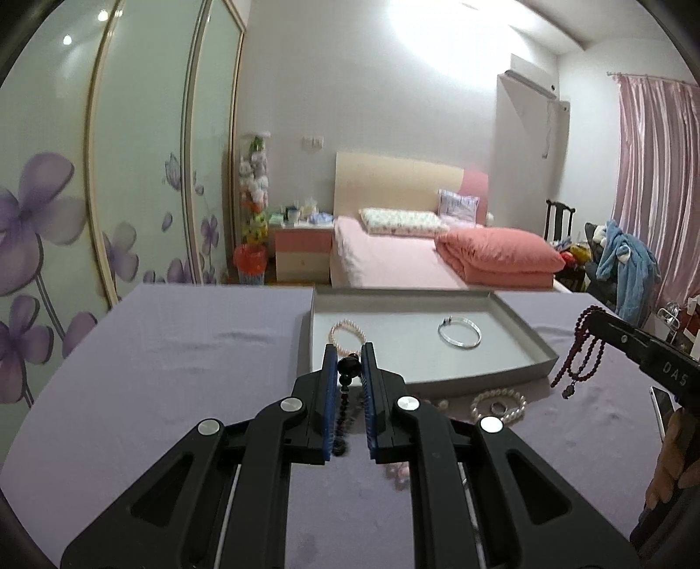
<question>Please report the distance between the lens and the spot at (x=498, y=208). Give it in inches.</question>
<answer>94.9 in.</answer>
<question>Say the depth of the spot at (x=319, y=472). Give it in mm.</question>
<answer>183 mm.</answer>
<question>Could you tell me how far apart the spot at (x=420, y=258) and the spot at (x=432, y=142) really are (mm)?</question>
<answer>1288 mm.</answer>
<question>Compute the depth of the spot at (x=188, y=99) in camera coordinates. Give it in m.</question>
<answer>0.996 m.</answer>
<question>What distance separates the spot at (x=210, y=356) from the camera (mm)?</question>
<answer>296 mm.</answer>
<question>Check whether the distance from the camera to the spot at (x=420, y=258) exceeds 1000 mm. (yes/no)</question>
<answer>Yes.</answer>
